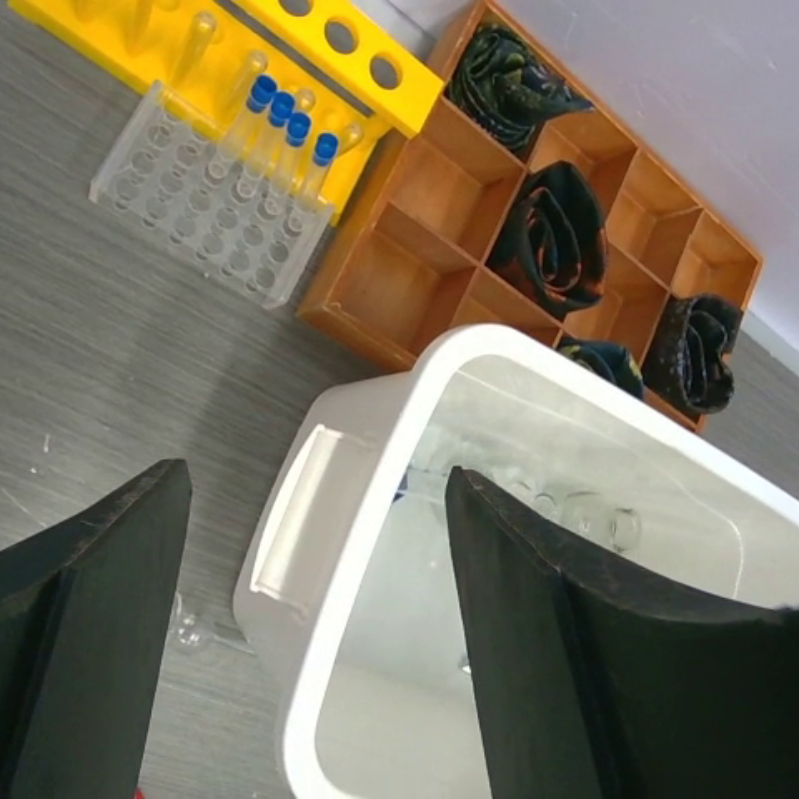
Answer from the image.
Query: Along the approach vector, what's the offset from the TCP to the blue-capped test tube seen at 237,140? Use meters.
Result: 0.285 m.
Query: If we only count the gripper's forward direction, how far is the yellow tube rack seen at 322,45 from the fingertips? Use meters.
Result: 0.296 m.
Query: Is the blue-capped test tube seen at 237,140 leftward or rightward of the gripper?
Result: Left.
